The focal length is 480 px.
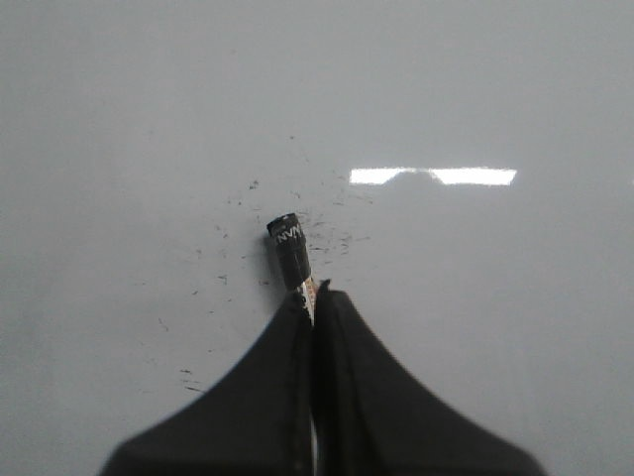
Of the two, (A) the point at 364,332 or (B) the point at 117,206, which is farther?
(B) the point at 117,206

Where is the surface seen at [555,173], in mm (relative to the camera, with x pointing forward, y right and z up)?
(326, 158, 29)

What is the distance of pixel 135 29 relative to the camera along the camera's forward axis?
0.321 metres

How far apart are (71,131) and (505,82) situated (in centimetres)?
28.9

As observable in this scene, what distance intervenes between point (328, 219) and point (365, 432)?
263 mm

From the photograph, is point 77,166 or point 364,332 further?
point 77,166

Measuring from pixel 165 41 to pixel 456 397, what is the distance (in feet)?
1.007

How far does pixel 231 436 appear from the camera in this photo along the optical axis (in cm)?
6.0

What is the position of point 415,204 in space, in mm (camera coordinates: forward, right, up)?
(326, 66, 8)

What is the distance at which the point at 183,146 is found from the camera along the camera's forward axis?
1.064ft

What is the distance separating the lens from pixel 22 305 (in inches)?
12.92

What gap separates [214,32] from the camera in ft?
1.052

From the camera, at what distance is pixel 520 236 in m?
0.328

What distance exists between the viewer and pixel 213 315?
1.078ft

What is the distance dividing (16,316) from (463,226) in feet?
1.003

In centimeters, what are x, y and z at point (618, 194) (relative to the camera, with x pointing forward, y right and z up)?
(32.7, 20.1, 1.4)

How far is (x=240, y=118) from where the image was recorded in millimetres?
324

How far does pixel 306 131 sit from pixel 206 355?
0.165 m

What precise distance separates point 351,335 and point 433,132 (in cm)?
25.1

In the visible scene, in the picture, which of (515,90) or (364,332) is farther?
(515,90)

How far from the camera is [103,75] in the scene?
1.058ft
